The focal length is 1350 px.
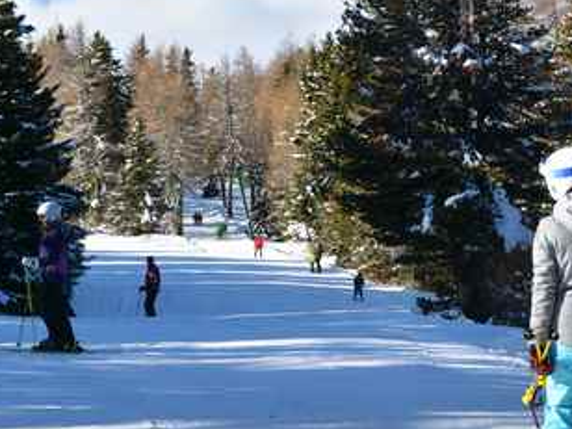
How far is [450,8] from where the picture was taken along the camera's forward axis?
36073 millimetres

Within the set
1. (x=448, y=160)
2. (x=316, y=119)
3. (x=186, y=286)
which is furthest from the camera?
(x=316, y=119)

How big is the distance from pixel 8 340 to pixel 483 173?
55.6 ft

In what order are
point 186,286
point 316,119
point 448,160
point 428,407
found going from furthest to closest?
point 316,119
point 186,286
point 448,160
point 428,407

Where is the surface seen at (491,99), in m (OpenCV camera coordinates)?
(5.42, -3.05, 35.76)

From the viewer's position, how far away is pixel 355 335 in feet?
74.5

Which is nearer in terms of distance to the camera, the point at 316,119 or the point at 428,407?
the point at 428,407

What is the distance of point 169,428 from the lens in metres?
10.1

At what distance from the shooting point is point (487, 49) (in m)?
36.0

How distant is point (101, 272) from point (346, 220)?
50.2 ft

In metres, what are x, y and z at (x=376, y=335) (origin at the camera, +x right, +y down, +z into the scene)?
(1.51, 2.01, 22.93)

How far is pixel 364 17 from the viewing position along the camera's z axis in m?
39.9

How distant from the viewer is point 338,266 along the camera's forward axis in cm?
6533

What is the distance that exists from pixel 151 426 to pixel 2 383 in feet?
9.34

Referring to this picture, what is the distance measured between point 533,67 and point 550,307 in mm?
29730

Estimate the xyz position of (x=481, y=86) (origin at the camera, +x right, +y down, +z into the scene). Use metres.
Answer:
(5.16, -3.38, 35.64)

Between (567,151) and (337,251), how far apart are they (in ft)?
187

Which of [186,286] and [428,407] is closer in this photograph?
[428,407]

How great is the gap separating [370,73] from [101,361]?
908 inches

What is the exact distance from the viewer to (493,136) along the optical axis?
35.9m

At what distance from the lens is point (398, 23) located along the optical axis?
36906mm

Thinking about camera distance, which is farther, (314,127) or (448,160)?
(314,127)

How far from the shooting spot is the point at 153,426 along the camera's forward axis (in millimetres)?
10187
